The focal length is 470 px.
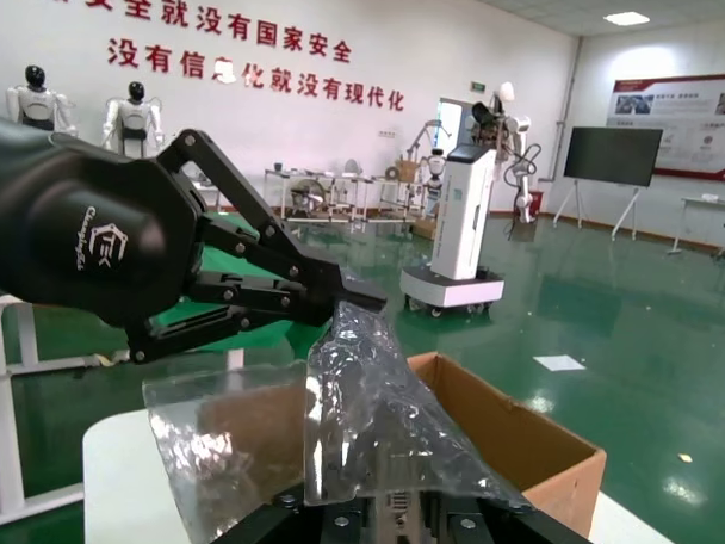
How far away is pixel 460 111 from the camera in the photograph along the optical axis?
7266 mm

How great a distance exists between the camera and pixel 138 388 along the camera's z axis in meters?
2.102

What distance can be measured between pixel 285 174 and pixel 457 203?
10.505ft

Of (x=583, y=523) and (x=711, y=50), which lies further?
(x=711, y=50)

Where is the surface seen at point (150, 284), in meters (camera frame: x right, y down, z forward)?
(-0.095, 0.006, 0.211)

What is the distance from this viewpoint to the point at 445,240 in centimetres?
331.7

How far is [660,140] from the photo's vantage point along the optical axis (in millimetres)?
5923

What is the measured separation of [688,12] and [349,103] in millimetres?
4576

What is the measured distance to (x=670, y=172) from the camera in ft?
20.136

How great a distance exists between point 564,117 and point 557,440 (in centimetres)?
805.2

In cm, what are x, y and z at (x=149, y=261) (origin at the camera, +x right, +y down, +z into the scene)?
(-9.4, -0.4, 20.7)

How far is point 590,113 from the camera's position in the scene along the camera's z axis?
6873 millimetres

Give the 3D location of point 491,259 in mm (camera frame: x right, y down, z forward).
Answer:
(1432, -139, 5158)

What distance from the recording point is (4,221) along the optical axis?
0.599 ft

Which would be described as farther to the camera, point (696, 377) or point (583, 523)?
point (696, 377)

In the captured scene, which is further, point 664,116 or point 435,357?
point 664,116

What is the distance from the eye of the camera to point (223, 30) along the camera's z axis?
574.3 centimetres

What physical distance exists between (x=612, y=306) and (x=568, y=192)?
385.4 cm

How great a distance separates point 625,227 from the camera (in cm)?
669.6

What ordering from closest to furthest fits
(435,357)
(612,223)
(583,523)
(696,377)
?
(583,523)
(435,357)
(696,377)
(612,223)

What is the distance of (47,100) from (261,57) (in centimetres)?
248.8

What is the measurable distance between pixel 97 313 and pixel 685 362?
136.15 inches

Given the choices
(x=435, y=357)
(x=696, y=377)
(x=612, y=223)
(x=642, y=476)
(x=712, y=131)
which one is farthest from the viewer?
(x=612, y=223)
